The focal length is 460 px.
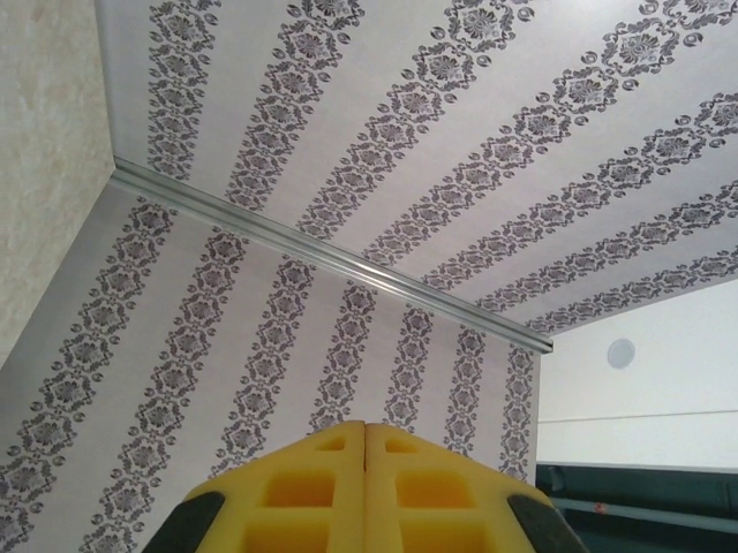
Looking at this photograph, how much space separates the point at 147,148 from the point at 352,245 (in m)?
0.382

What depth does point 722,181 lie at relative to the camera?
0.538 m

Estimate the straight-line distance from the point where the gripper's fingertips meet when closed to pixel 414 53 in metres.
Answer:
0.468

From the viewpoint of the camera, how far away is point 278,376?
30.96 inches

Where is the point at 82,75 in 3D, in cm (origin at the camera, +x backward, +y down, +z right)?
(-47.2, -21.6, -29.4)

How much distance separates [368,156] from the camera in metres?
0.629

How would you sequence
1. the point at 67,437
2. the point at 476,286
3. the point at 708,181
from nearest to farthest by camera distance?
the point at 708,181 → the point at 67,437 → the point at 476,286

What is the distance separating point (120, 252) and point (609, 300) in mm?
871

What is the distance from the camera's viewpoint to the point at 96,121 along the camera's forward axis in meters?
0.555

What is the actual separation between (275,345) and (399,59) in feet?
1.675

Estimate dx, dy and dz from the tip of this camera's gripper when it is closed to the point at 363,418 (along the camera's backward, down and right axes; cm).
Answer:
(-73.2, 21.8, 0.4)

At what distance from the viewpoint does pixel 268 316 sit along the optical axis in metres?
0.809

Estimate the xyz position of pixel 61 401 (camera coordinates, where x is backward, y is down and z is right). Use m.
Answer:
(-0.643, 0.174, -0.429)

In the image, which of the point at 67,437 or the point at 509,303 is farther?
the point at 509,303

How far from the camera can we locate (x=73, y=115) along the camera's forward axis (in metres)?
0.488

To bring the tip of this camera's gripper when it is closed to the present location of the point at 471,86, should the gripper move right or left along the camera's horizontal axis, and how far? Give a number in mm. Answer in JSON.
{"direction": "right", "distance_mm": 119}

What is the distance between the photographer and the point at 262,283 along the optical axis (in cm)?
82.3

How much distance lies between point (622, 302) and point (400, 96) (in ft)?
1.983

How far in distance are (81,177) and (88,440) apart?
14.50 inches

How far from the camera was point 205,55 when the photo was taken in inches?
20.81

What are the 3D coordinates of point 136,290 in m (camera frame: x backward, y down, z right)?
(-0.731, 0.017, -0.364)

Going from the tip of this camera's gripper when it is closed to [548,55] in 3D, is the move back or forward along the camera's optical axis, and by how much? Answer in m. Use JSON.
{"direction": "forward", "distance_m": 0.348}

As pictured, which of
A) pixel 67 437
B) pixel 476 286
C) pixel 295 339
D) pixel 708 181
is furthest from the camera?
pixel 476 286

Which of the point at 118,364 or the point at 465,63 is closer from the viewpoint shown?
the point at 465,63

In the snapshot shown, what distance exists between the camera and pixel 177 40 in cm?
51.5

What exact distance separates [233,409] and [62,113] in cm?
48.3
